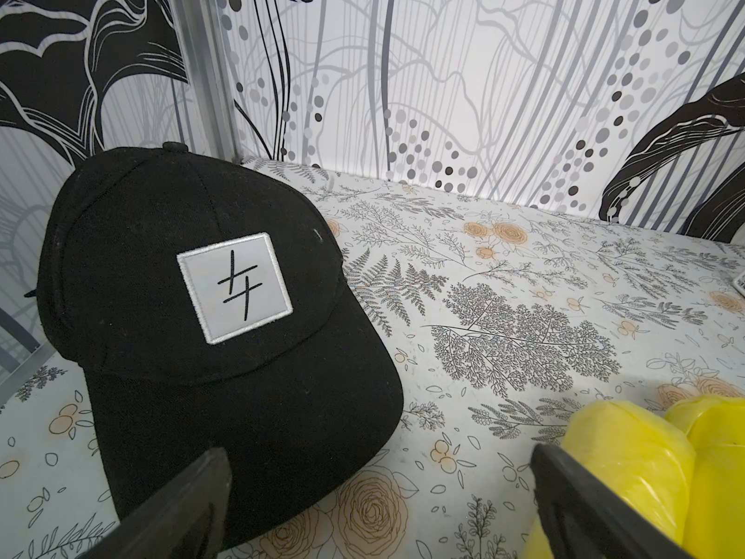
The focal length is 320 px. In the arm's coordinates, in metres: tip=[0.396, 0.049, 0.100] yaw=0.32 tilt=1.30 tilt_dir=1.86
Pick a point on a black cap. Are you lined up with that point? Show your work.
Black cap: at (195, 270)
Going straight down, the gripper lands at: (354, 535)
Gap right in the image: about -0.096 m
Gap up in the image: about 0.093 m
Image right, in the arm's axes = (cos(yaw), sin(yaw)) = (cos(0.32), sin(0.32)) = (0.949, 0.315)
Image up, in the arm's axes = (-sin(yaw), cos(yaw)) = (-0.315, 0.949)
Move = gap right * image right + gap up * image up = -0.096 * (0.949, 0.315) + 0.093 * (-0.315, 0.949) = (-0.120, 0.058) m
Target = tip + move = (0.396, 0.049) + (-0.120, 0.058) = (0.276, 0.107) m
Length of the move = sqrt((-0.120)^2 + 0.058^2) = 0.133 m
Lined up (within 0.02 m)? 0.133 >= 0.02, so no
